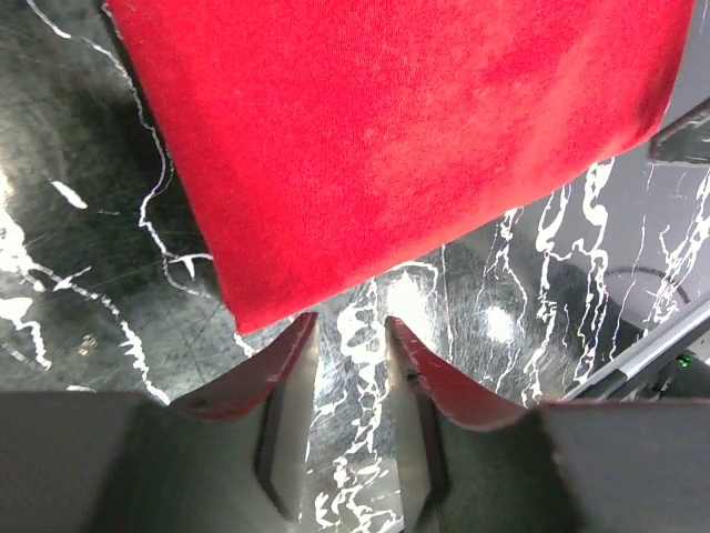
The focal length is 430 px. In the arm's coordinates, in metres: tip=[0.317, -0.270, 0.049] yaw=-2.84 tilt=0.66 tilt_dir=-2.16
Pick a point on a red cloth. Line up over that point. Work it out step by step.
Red cloth: at (346, 136)
Where the gripper would land: (320, 296)
Gap right in the picture: about 0.014 m
Gap up in the picture: about 0.058 m
Picture right, in the arm's axes = (cos(yaw), sin(yaw)) = (cos(-2.84), sin(-2.84)) = (-0.955, -0.297)
Picture up, in the arm's axes = (-sin(yaw), cos(yaw)) = (0.297, -0.955)
Move = gap right * picture right + gap up * picture up = 0.014 * (-0.955, -0.297) + 0.058 * (0.297, -0.955) = (0.004, -0.060) m
Goal = tip + move = (0.317, -0.270) + (0.004, -0.060) = (0.321, -0.330) m
Distance to move = sqrt(0.004^2 + (-0.060)^2) = 0.060 m
Already lined up (within 0.02 m)? 0.060 >= 0.02, so no
